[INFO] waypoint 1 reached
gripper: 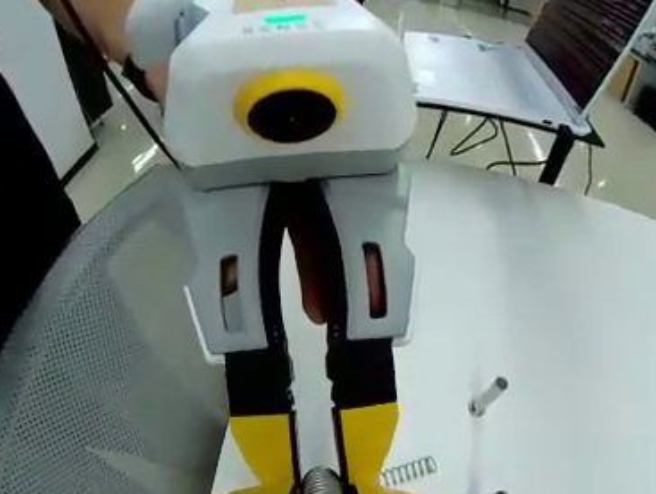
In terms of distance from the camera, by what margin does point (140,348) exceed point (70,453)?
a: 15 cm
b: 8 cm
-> b
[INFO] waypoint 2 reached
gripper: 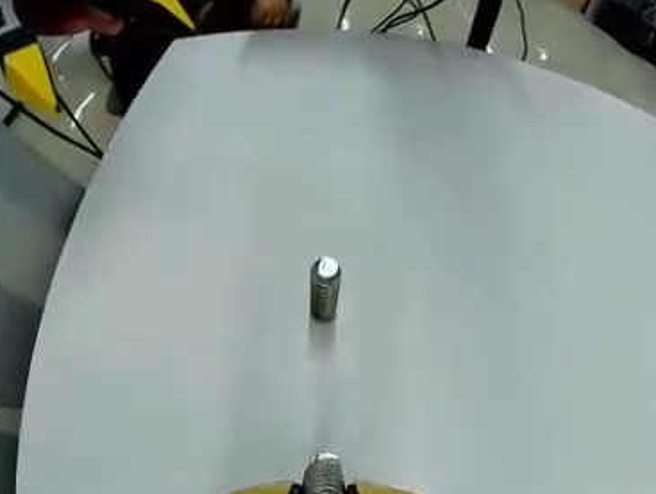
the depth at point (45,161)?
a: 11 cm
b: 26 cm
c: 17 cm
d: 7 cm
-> b
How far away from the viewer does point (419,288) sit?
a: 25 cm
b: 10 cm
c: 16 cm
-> a
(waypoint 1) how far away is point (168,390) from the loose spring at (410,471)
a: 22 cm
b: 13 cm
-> a
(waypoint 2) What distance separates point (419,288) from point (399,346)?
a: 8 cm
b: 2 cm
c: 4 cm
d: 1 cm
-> c
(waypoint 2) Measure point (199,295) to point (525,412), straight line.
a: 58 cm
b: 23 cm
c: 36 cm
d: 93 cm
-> b
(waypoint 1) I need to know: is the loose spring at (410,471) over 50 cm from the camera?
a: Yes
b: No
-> b
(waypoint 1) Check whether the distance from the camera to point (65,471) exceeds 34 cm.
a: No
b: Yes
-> a
